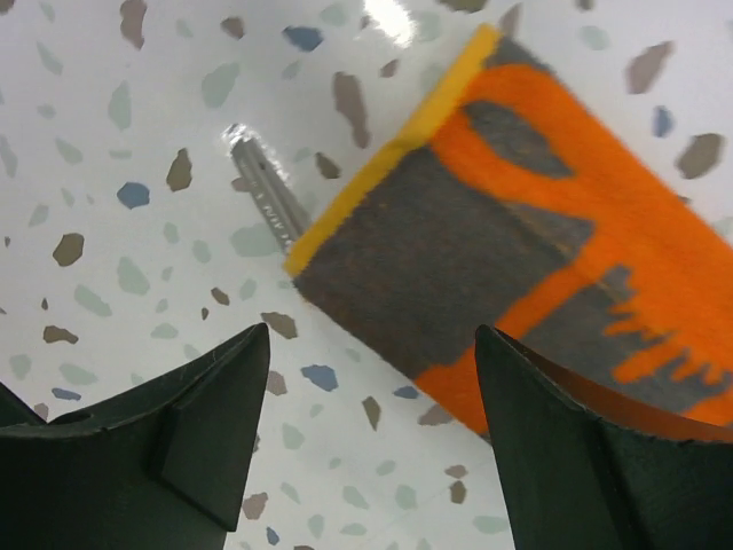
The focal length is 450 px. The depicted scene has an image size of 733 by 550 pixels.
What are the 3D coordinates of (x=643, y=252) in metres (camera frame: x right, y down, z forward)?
(0.103, -0.011, 0.171)

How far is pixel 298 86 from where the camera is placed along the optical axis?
0.185 m

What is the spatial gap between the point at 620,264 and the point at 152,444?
0.169 meters

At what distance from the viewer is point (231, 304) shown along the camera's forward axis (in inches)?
8.43

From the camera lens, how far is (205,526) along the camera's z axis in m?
0.093

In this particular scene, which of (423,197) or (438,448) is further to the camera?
(438,448)

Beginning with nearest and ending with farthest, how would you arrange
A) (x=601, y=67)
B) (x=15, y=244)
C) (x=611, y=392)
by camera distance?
(x=611, y=392), (x=601, y=67), (x=15, y=244)

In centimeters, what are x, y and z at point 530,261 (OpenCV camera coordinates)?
(6.1, -0.8, 17.8)

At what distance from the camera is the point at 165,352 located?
0.737 ft

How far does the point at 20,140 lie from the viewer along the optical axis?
204 mm

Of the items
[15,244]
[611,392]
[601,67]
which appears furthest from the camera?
[15,244]

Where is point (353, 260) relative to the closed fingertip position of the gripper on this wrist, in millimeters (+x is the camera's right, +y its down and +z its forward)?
(-8, -27, 35)

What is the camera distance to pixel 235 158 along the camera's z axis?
19.6cm

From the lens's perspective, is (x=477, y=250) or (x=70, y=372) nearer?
(x=477, y=250)

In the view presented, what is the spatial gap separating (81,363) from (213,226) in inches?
4.23

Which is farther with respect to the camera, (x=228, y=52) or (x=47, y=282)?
(x=47, y=282)

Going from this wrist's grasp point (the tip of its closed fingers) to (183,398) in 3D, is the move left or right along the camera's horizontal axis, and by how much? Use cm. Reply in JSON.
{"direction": "left", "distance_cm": 3.5}

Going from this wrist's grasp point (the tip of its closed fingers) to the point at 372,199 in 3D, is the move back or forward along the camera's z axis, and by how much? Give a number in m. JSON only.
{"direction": "forward", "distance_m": 0.026}

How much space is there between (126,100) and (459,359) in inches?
7.21

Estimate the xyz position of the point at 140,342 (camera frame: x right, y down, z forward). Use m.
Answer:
(-0.118, 0.030, 0.225)

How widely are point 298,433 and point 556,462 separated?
16.8cm

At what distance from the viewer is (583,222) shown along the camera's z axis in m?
0.171

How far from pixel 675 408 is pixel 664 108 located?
0.122m

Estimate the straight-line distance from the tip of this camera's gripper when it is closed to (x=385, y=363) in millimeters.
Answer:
68

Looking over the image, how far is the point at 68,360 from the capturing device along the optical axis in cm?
23.2

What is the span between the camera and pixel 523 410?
3.97 inches

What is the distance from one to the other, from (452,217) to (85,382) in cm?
20.7
